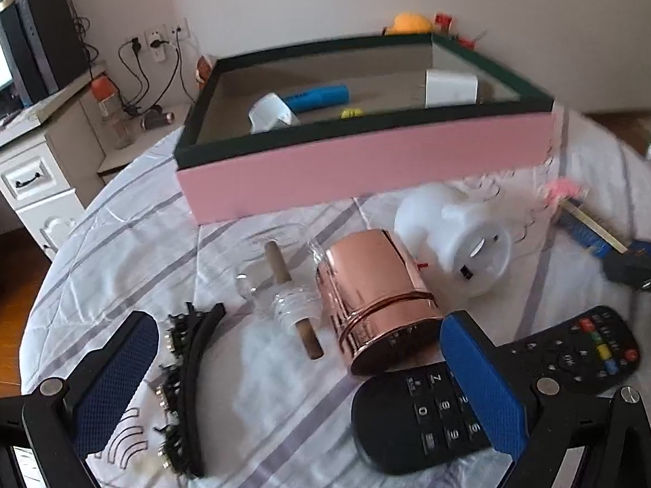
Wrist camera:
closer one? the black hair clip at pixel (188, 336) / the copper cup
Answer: the copper cup
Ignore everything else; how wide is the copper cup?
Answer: 0.040m
